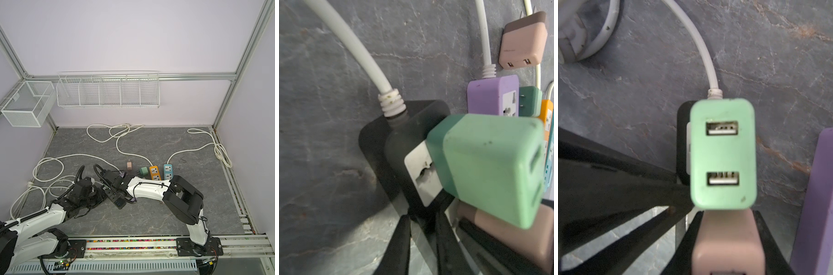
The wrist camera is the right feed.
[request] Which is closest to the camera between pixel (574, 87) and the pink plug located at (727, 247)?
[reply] the pink plug located at (727, 247)
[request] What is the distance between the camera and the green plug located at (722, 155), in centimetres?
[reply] 6 centimetres
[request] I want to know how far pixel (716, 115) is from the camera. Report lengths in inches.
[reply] 2 inches
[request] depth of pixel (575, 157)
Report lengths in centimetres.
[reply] 9 centimetres
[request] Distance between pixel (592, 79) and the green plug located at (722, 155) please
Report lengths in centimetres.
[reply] 16 centimetres
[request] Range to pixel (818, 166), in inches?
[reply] 4 inches
